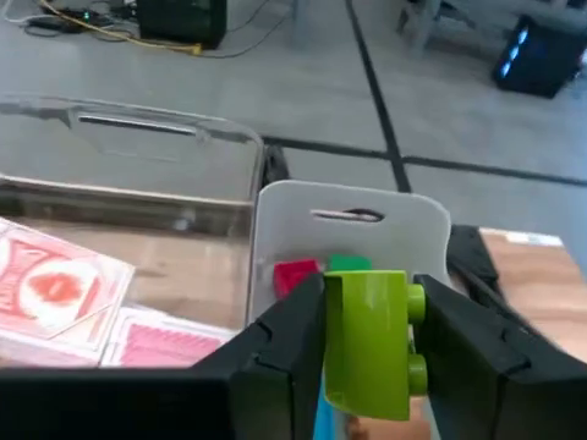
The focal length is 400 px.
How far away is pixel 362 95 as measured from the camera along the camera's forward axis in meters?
2.46

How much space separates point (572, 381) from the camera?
0.04 metres

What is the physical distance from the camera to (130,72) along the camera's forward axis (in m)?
2.23

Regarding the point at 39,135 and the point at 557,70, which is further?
the point at 557,70

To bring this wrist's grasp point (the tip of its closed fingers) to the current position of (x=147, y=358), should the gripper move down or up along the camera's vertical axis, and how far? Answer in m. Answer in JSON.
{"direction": "down", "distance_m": 0.056}

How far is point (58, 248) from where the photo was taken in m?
0.24

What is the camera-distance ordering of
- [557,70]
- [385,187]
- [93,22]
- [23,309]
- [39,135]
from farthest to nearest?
1. [557,70]
2. [93,22]
3. [385,187]
4. [39,135]
5. [23,309]

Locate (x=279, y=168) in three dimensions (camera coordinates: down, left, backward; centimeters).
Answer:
(-4.5, 1.1, -34.6)

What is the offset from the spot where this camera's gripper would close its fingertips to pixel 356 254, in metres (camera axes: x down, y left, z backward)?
(0.009, -0.030, -0.208)

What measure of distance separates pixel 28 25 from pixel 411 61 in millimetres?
2472

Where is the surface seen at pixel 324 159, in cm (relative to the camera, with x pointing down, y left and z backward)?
(-29.3, -15.5, -192.5)

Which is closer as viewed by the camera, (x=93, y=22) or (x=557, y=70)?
(x=93, y=22)

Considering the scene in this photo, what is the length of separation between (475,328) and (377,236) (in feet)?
0.78

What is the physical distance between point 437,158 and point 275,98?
3.146ft

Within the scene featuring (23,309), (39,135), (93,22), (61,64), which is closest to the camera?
(23,309)

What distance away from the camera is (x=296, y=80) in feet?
8.07

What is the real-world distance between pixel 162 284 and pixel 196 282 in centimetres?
2.4

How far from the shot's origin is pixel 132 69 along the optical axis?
2.25 m

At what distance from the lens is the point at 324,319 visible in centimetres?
9.0

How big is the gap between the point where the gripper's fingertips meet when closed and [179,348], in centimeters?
16.1

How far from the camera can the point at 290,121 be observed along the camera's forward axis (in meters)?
2.11

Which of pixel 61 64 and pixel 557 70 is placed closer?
pixel 61 64

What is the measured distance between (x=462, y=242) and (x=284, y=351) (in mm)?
315

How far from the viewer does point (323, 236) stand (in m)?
0.31

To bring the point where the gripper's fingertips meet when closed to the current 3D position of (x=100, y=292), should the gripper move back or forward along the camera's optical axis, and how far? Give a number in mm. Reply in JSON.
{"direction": "forward", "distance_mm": 132}

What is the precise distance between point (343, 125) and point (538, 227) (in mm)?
1125

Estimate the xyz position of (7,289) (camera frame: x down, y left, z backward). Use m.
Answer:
(0.035, 0.145, -0.216)
